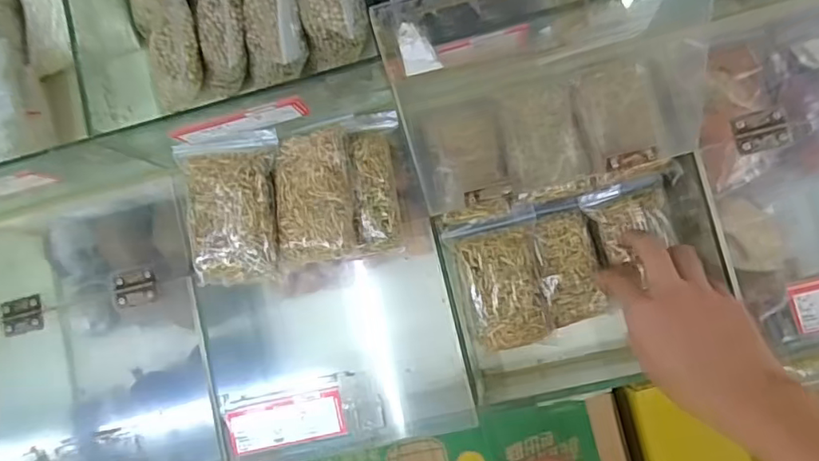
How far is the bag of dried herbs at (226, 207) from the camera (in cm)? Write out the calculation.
Opposite edges: (228, 135), (227, 286)
Real size ≈ 10.9 cm
Size in pixels = √((228 − 227)² + (286 − 135)²) = 151 px
Focal length ≈ 560 px
Distance = focal length × real size ÷ size in pixels = 560 × 10.9 ÷ 151 = 40.4 cm
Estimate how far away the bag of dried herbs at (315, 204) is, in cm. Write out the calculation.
Opposite edges: (308, 133), (320, 262)
Real size ≈ 9.4 cm
Size in pixels = √((320 − 308)² + (262 − 133)²) = 130 px
Distance = focal length × real size ÷ size in pixels = 560 × 9.4 ÷ 130 = 40.5 cm
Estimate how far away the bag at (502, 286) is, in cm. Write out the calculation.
Opposite edges: (489, 229), (516, 347)
Real size ≈ 9.8 cm
Size in pixels = √((516 − 489)² + (347 − 229)²) = 121 px
Distance = focal length × real size ÷ size in pixels = 560 × 9.8 ÷ 121 = 45.4 cm
